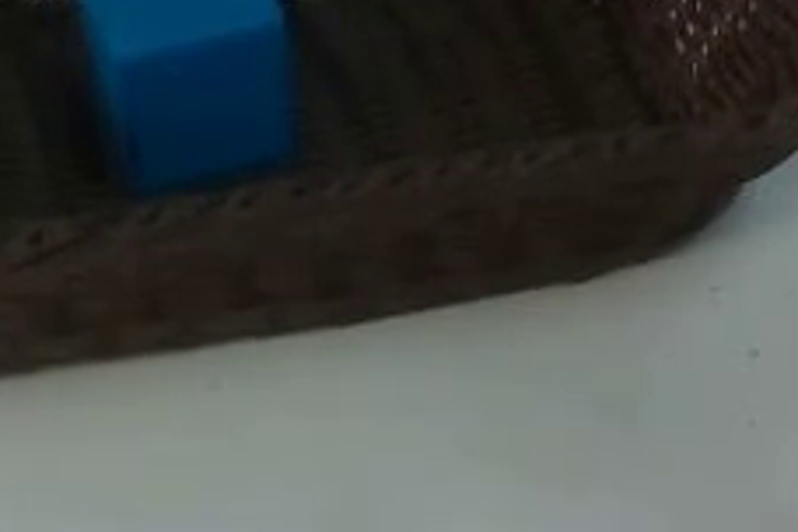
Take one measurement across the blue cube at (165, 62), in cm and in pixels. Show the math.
Physical span ≈ 5.3 cm
Edges: (96, 76), (285, 39)
Apparent span = √((285 - 96)² + (76 - 39)²) = 193 px
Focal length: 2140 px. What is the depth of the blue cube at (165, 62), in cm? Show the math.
Depth = focal length × physical span / apparent span = 2140 × 5.3 / 193 = 58.8 cm
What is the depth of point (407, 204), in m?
0.539
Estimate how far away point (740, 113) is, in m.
0.543
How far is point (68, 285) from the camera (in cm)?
55.0
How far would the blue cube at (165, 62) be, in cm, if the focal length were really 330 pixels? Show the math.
Depth = focal length × physical span / apparent span = 330 × 5.3 / 193 = 9.1 cm
